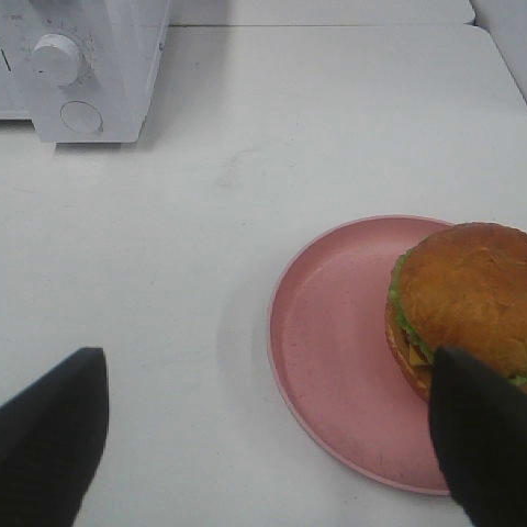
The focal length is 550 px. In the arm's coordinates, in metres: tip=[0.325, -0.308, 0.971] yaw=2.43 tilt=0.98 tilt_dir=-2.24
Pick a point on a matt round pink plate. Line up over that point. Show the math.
Matt round pink plate: at (331, 352)
Where the gripper would land: below the image
Offset right in the image: about 0.032 m
Offset up in the image: about 0.112 m
Image right, in the arm's axes = (cos(yaw), sin(yaw)) = (cos(2.43), sin(2.43)) = (-0.757, 0.653)
Image up, in the arm's axes = (-sin(yaw), cos(yaw)) = (-0.653, -0.757)
Move = offset right * image right + offset up * image up = 0.032 * (-0.757, 0.653) + 0.112 * (-0.653, -0.757) = (-0.097, -0.064) m
Target = tip + move = (0.325, -0.308) + (-0.097, -0.064) = (0.228, -0.372) m
Distance to move = sqrt((-0.097)^2 + (-0.064)^2) = 0.116 m
Lined up to begin with (within 0.02 m)? 0.116 >= 0.02, so no
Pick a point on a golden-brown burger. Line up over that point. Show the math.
Golden-brown burger: at (483, 301)
Where the gripper would land: below the image
Offset right in the image: about 0.109 m
Offset up in the image: about 0.100 m
Image right, in the arm's axes = (cos(yaw), sin(yaw)) = (cos(2.43), sin(2.43)) = (-0.757, 0.653)
Image up, in the arm's axes = (-sin(yaw), cos(yaw)) = (-0.653, -0.757)
Move = offset right * image right + offset up * image up = 0.109 * (-0.757, 0.653) + 0.100 * (-0.653, -0.757) = (-0.148, -0.005) m
Target = tip + move = (0.325, -0.308) + (-0.148, -0.005) = (0.177, -0.313) m
Distance to move = sqrt((-0.148)^2 + (-0.005)^2) = 0.148 m
Lined up to begin with (within 0.02 m)? 0.148 >= 0.02, so no
